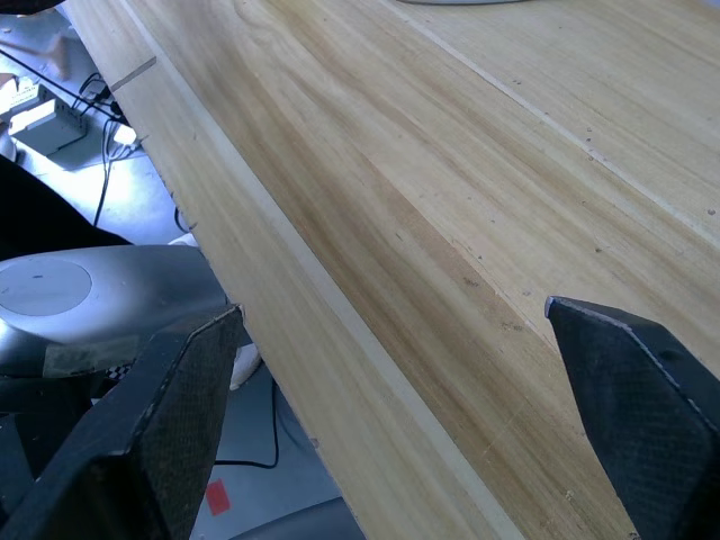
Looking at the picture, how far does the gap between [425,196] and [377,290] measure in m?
0.05

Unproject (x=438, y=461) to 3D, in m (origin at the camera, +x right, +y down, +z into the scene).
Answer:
(0.028, 0.070, 0.162)

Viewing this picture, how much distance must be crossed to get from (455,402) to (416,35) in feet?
0.69

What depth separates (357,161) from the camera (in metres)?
0.23

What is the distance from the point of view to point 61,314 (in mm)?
295

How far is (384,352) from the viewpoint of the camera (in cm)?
18.5

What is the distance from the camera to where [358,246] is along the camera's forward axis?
0.686 feet

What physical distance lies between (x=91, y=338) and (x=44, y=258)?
0.230 feet

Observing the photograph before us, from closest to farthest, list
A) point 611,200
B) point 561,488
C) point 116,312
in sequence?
1. point 561,488
2. point 611,200
3. point 116,312

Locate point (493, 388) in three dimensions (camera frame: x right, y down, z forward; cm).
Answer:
(5.0, 4.5, 16.9)

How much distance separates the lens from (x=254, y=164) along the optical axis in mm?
248

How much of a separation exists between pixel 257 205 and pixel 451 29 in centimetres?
15.2

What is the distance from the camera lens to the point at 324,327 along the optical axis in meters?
0.20

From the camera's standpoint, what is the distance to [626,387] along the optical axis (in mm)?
76

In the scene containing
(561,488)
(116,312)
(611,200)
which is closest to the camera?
(561,488)

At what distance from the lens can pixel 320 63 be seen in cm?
26.7

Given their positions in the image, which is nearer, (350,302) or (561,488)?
(561,488)

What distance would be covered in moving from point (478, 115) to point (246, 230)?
0.14 metres

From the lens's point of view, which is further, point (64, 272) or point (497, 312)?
point (64, 272)

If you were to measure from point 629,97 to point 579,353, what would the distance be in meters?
0.18

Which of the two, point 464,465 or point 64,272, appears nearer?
point 464,465

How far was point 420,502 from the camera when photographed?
0.16 metres

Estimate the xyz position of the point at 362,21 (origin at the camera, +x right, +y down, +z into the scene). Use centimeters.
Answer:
(0.0, -15.6, 27.3)
